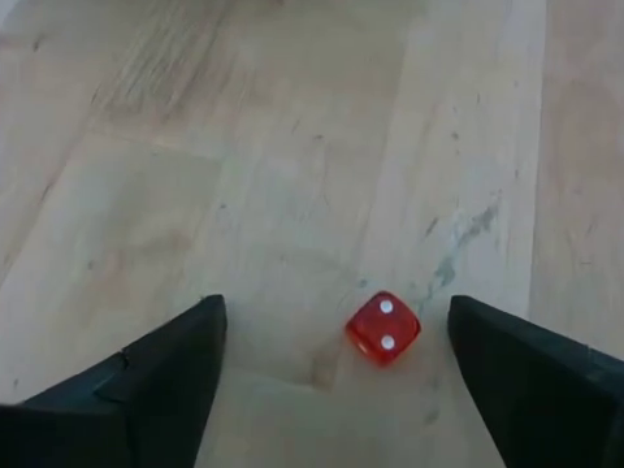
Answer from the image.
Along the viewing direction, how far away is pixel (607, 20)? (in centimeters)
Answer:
13.1 cm
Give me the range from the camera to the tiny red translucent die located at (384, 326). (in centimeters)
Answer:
9.5 cm
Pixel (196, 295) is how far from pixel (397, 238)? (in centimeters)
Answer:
5.1 cm
